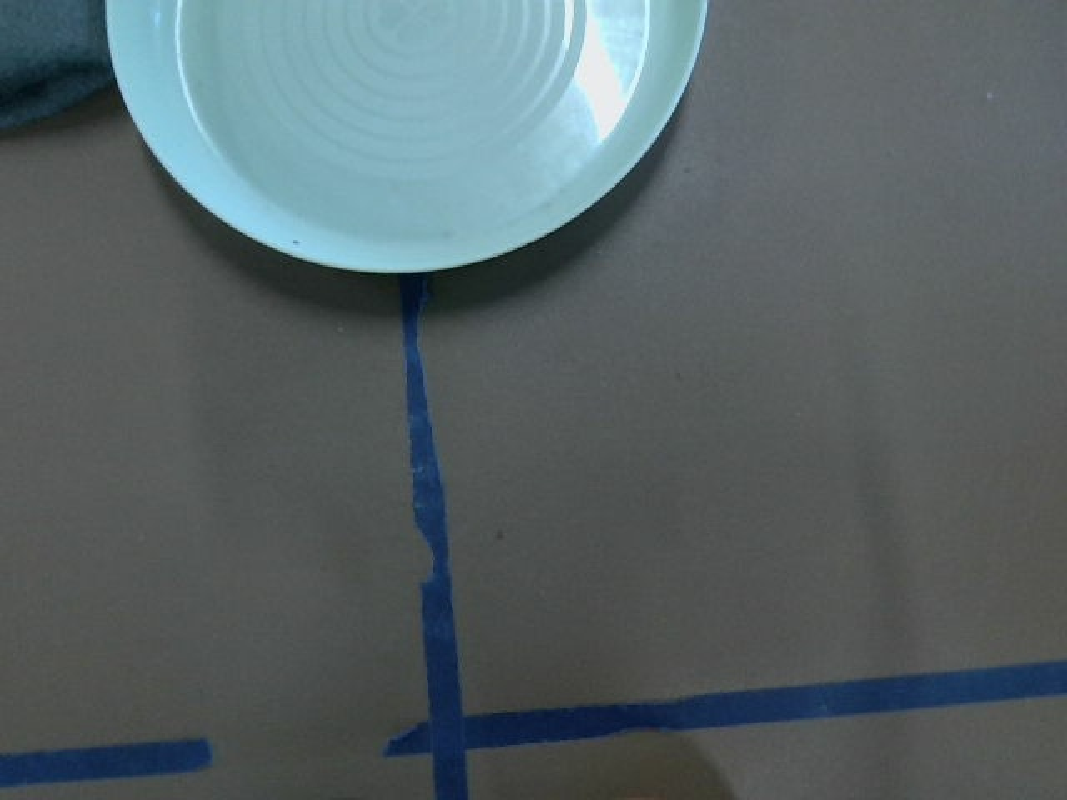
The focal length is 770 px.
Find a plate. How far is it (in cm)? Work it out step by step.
Location: (364, 134)
Edges: (144, 136), (656, 136)
Size in the image = 656 - 144 = 512 px
Physical size: about 15.7 cm
Distance = focal length * physical size / size in the image = 770 * 15.7 / 512 = 23.6 cm
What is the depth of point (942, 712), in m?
0.23
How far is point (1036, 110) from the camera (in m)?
0.24
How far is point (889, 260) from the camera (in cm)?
24.1
